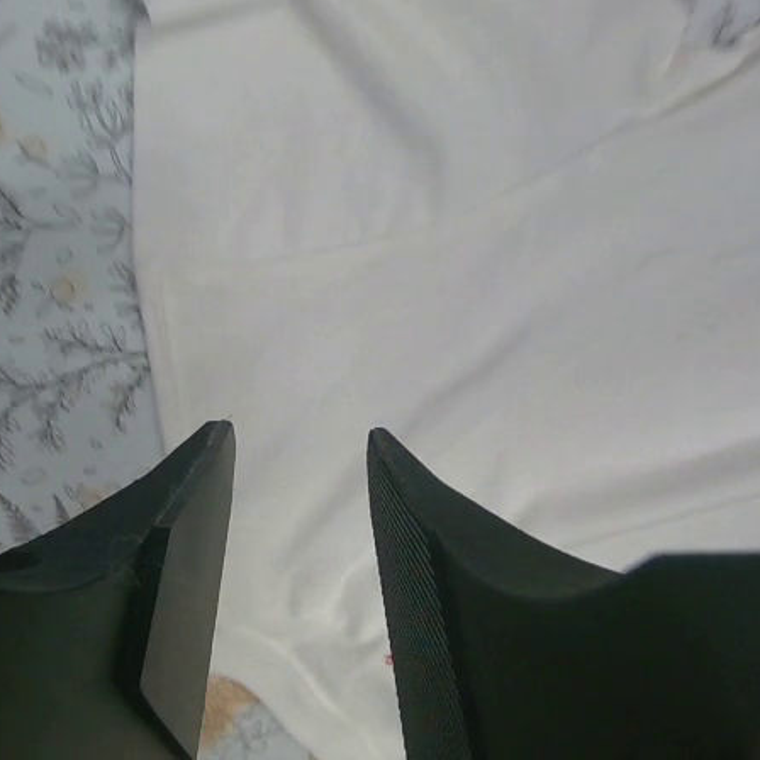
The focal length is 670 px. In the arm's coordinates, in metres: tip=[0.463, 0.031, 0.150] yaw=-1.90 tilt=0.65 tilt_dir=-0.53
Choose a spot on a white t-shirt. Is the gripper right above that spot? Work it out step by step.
White t-shirt: at (530, 267)
Spot straight below the gripper: (249, 324)
Offset right in the picture ≈ 0.121 m
Offset up in the picture ≈ 0.022 m
Picture right, in the arm's axes = (cos(yaw), sin(yaw)) = (cos(-1.90), sin(-1.90)) = (-0.323, -0.946)
Picture up, in the arm's axes = (-sin(yaw), cos(yaw)) = (0.946, -0.323)
Move = offset right × picture right + offset up × picture up = 0.121 × (-0.323, -0.946) + 0.022 × (0.946, -0.323) = (-0.018, -0.122) m
Target = tip + move = (0.463, 0.031) + (-0.018, -0.122) = (0.445, -0.091) m
Length of the move = √((-0.018)² + (-0.122)²) = 0.123 m
Lined up (within 0.02 m)? 0.123 ≥ 0.02, so no
